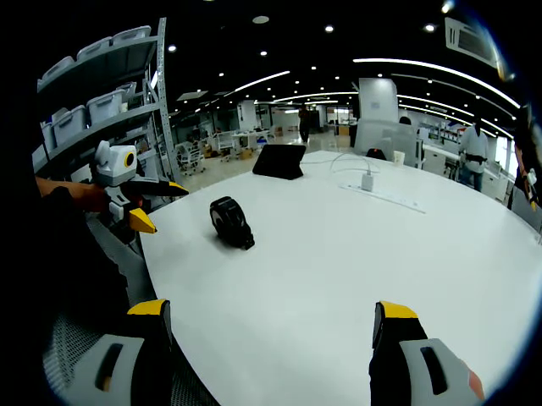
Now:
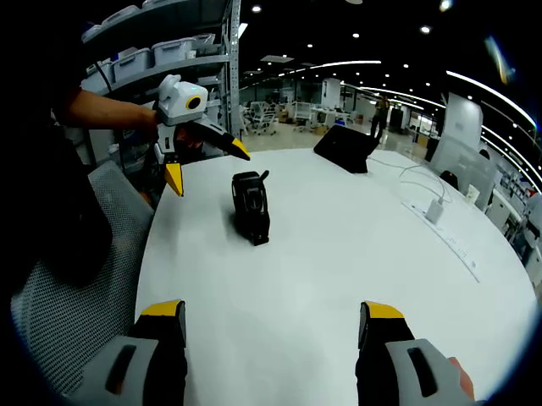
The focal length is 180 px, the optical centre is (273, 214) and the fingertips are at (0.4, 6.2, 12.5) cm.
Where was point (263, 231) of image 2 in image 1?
[248, 237]
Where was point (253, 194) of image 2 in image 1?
[234, 211]
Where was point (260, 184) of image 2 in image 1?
[234, 203]
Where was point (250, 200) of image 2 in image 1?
[233, 215]
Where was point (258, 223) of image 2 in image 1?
[242, 233]
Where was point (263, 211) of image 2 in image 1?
[243, 223]
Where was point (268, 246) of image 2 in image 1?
[256, 247]
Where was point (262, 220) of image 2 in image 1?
[245, 229]
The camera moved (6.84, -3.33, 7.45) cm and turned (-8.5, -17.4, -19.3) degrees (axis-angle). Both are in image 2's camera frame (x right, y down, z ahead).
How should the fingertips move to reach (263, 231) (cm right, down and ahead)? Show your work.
Same point in image 1: (248, 237)
Lens distortion: small
Corrected for the turn = (248, 237) rotated by (8.5, 17.4, 19.3) degrees = (300, 210)
Parallax in x = 300 - 263 = 37 px
Pixels from centre = 300 - 273 = 27 px
Depth = (focal length × move right - pixels from centre × move ahead) / parallax = (180 × 6.84 - 27 × 7.45) / 37 = (1231.2 - 201.15) / 37 = 1030.05 / 37 = 27.8 cm
Right of the camera = (x - centre x) × depth / focal length = (263 - 273) × 27.8 / 180 = -1.5 cm
Down from the camera = (y - centre y) × depth / focal length = (231 - 214) × 27.8 / 180 = 2.6 cm
Offset = (right, down, depth) - fingertips = (-1.5, 2.6, 27.8) - (0.4, 6.2, 12.5) = (-1.9, -3.6, 15.3) cm
Between the fingers? no
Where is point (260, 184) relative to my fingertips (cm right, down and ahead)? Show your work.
Same point in image 1: (234, 203)
Lens distortion: small
Corrected for the turn = (234, 203) rotated by (8.5, 17.4, 19.3) degrees = (299, 173)
Parallax in x = 299 - 260 = 39 px
Pixels from centre = 299 - 273 = 26 px
Depth = (focal length × move right - pixels from centre × move ahead) / parallax = (180 × 6.84 - 26 × 7.45) / 39 = (1231.2 - 193.7) / 39 = 1037.5 / 39 = 26.6 cm
Right of the camera = (x - centre x) × depth / focal length = (260 - 273) × 26.6 / 180 = -1.9 cm
Down from the camera = (y - centre y) × depth / focal length = (184 - 214) × 26.6 / 180 = -4.4 cm
Offset = (right, down, depth) - fingertips = (-1.9, -4.4, 26.6) - (0.4, 6.2, 12.5) = (-2.3, -10.6, 14.1) cm
Between the fingers? no
